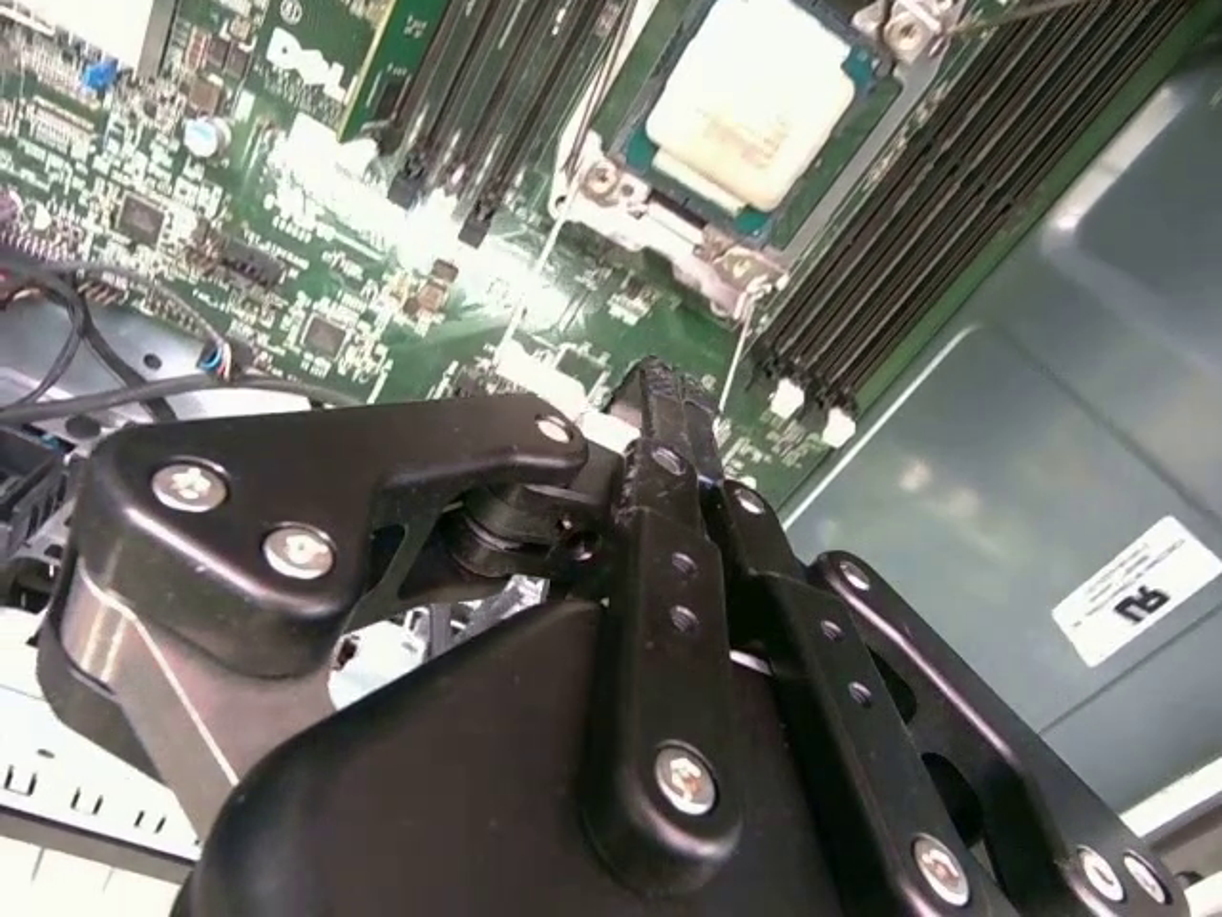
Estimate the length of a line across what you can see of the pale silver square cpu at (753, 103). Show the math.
True size: about 4.3 cm
Edge pixels: (682, 59), (822, 145)
Apparent size = sqrt((822 - 682)^2 + (145 - 59)^2) = 164 px
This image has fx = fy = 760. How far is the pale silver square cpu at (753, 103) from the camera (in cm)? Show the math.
Distance from the camera = focal length * true size / apparent size = 760 * 4.3 / 164 = 19.9 cm
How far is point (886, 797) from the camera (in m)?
0.07
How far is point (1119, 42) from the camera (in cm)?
19.1
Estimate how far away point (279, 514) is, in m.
0.07
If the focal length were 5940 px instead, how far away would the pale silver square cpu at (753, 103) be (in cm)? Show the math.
Distance from the camera = focal length * true size / apparent size = 5940 * 4.3 / 164 = 155.7 cm
